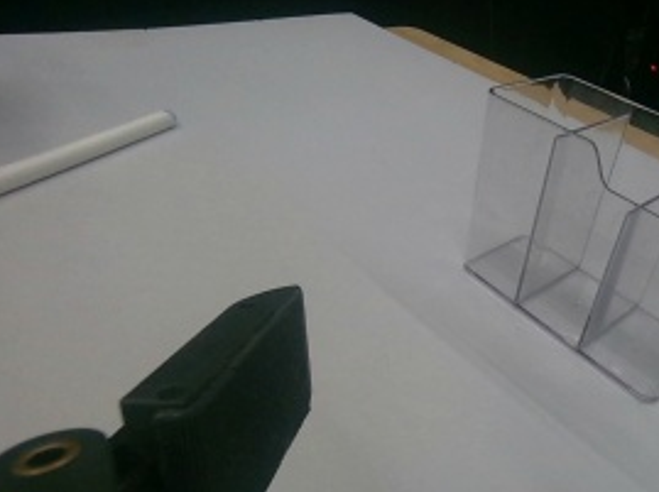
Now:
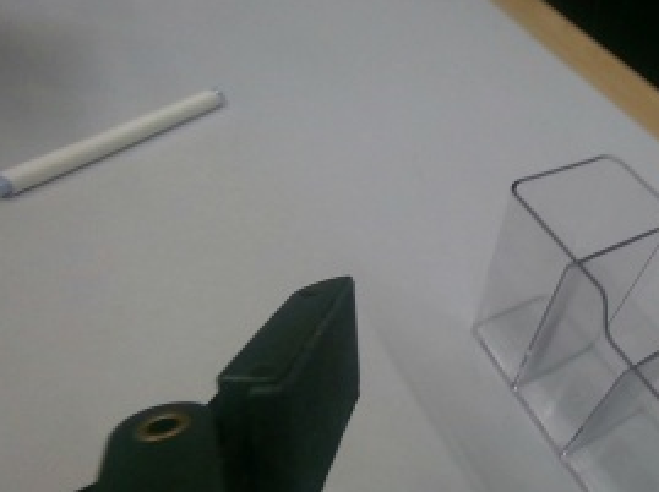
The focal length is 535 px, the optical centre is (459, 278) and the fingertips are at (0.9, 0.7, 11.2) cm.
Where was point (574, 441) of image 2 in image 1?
[587, 329]
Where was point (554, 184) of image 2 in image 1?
[524, 92]
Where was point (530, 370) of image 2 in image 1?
[528, 290]
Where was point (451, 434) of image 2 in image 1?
[468, 349]
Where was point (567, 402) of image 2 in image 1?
[570, 309]
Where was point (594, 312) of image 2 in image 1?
[588, 173]
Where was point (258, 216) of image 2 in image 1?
[229, 206]
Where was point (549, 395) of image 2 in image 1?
[552, 306]
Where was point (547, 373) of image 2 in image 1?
[544, 290]
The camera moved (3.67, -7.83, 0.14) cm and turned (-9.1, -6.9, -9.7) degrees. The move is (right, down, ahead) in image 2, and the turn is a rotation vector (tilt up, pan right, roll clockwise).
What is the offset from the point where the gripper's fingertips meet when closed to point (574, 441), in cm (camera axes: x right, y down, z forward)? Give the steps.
Same point in image 1: (587, 329)
Lens distortion: small
Corrected for the turn = (587, 329) rotated by (9.1, 6.9, 9.7) degrees = (653, 272)
Disparity in y = 272 - 441 = -169 px
Pixels from centre = 272 - 278 = -6 px
Depth = (focal length × move down - pixels from centre × move ahead) / disparity = (535 × (-7.83) - (-6) × 0.14) / (-169) = (-4189.05 - (-0.84)) / (-169) = -4188.21 / (-169) = 24.8 cm
Right of the camera = (x - centre x) × depth / focal length = (574 - 459) × 24.8 / 535 = 5.3 cm
Down from the camera = (y - centre y) × depth / focal length = (441 - 278) × 24.8 / 535 = 7.6 cm
From the fingertips = (right, down, depth) - fingertips = (5.3, 7.6, 24.8) - (0.9, 0.7, 11.2) = (4.4, 6.9, 13.6) cm
Between the fingers? no
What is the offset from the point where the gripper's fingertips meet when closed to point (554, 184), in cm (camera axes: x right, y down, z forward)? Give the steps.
Same point in image 1: (524, 92)
Lens distortion: small
Corrected for the turn = (524, 92) rotated by (9.1, 6.9, 9.7) degrees = (639, 5)
Disparity in y = 5 - 184 = -179 px
Pixels from centre = 5 - 278 = -273 px
Depth = (focal length × move down - pixels from centre × move ahead) / disparity = (535 × (-7.83) - (-273) × 0.14) / (-179) = (-4189.05 - (-38.22)) / (-179) = -4150.83 / (-179) = 23.2 cm
Right of the camera = (x - centre x) × depth / focal length = (554 - 459) × 23.2 / 535 = 4.1 cm
Down from the camera = (y - centre y) × depth / focal length = (184 - 278) × 23.2 / 535 = -4.1 cm
From the fingertips = (right, down, depth) - fingertips = (4.1, -4.1, 23.2) - (0.9, 0.7, 11.2) = (3.2, -4.8, 12.0) cm
Between the fingers? no
